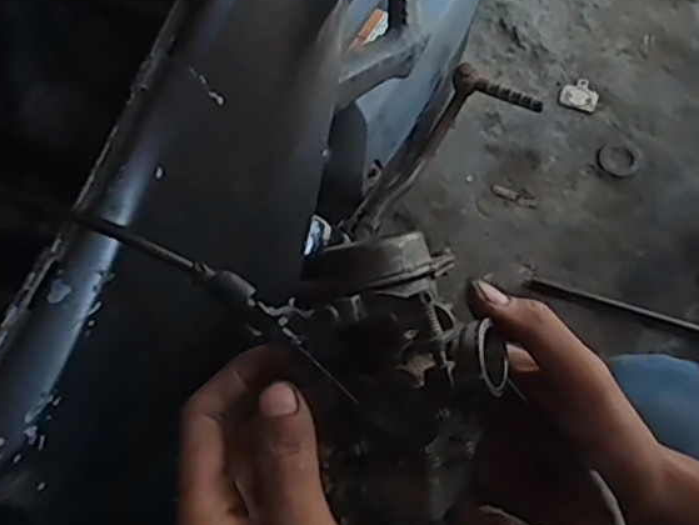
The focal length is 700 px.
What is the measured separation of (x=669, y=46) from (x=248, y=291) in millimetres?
901

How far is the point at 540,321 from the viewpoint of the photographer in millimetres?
303

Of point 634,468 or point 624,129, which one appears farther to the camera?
point 624,129

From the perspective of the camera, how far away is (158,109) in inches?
11.35

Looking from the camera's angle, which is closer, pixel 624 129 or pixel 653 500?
pixel 653 500

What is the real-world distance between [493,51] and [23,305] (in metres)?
0.851

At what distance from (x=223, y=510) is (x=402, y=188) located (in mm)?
399

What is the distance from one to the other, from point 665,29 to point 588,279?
42.9cm

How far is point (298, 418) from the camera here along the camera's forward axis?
0.276m

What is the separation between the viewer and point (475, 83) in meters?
0.593

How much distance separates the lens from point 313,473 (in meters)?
0.266

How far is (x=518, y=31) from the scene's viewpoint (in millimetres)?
1002

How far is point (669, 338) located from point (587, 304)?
0.101 m

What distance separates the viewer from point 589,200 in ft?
2.907

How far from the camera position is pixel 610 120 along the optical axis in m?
0.927

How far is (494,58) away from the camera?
996 mm

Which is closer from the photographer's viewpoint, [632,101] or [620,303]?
[620,303]

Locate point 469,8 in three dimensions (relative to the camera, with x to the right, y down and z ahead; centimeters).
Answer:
(11.5, -24.1, 64.6)

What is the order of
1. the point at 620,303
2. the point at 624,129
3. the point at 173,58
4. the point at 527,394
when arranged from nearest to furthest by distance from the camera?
the point at 173,58, the point at 527,394, the point at 620,303, the point at 624,129

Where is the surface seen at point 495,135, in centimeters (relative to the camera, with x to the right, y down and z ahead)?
(20.1, -17.3, 93.2)

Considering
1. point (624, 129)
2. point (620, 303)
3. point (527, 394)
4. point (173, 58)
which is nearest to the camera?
point (173, 58)

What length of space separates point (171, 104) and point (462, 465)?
7.70 inches

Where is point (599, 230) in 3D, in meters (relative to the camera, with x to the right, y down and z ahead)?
(0.321, -0.042, 0.872)
